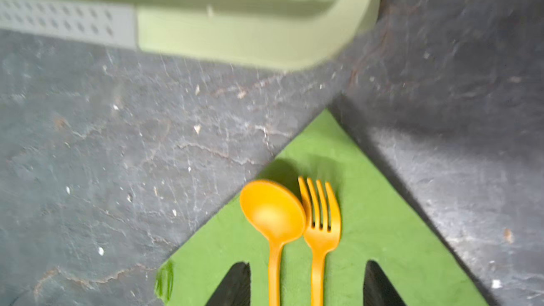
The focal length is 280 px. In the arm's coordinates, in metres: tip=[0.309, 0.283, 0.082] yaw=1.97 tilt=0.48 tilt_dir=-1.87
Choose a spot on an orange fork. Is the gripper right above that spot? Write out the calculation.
Orange fork: at (323, 229)
Going straight down, the gripper lands at: (346, 202)
Gap right in the picture ≈ -0.012 m
Gap up in the picture ≈ -0.016 m
Picture right, in the arm's axes = (cos(yaw), sin(yaw)) = (cos(1.97), sin(1.97)) = (-0.389, 0.921)
Picture up, in the arm's axes = (-sin(yaw), cos(yaw)) = (-0.921, -0.389)
Move = gap right × picture right + gap up × picture up = -0.012 × (-0.389, 0.921) + (-0.016) × (-0.921, -0.389) = (0.019, -0.005) m
New position = tip + move = (0.309, 0.283) + (0.019, -0.005) = (0.328, 0.278) m
Length of the move = √(0.019² + (-0.005)²) = 0.01965 m
Lined up (within 0.02 m)? 0.01965 < 0.02, so yes
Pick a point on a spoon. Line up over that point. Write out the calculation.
Spoon: at (273, 210)
Going straight down, the gripper lands at: (346, 202)
Gap right in the picture ≈ -0.040 m
Gap up in the picture ≈ -0.007 m
Picture right, in the arm's axes = (cos(yaw), sin(yaw)) = (cos(1.97), sin(1.97)) = (-0.389, 0.921)
Picture up, in the arm's axes = (-sin(yaw), cos(yaw)) = (-0.921, -0.389)
Move = gap right × picture right + gap up × picture up = -0.040 × (-0.389, 0.921) + (-0.007) × (-0.921, -0.389) = (0.022, -0.034) m
New position = tip + move = (0.309, 0.283) + (0.022, -0.034) = (0.331, 0.249) m
Length of the move = √(0.022² + (-0.034)²) = 0.040 m
Already lined up (within 0.02 m)? 0.040 ≥ 0.02, so no
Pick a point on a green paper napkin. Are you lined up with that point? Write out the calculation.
Green paper napkin: at (387, 234)
Going straight down, the gripper lands at: (346, 202)
Gap right in the picture ≈ 0.022 m
Gap up in the picture ≈ -0.014 m
Picture right, in the arm's axes = (cos(yaw), sin(yaw)) = (cos(1.97), sin(1.97)) = (-0.389, 0.921)
Picture up, in the arm's axes = (-sin(yaw), cos(yaw)) = (-0.921, -0.389)
Move = gap right × picture right + gap up × picture up = 0.022 × (-0.389, 0.921) + (-0.014) × (-0.921, -0.389) = (0.004, 0.026) m
New position = tip + move = (0.309, 0.283) + (0.004, 0.026) = (0.313, 0.309) m
Length of the move = √(0.004² + 0.026²) = 0.026 m
Lined up (within 0.02 m)? 0.026 ≥ 0.02, so no
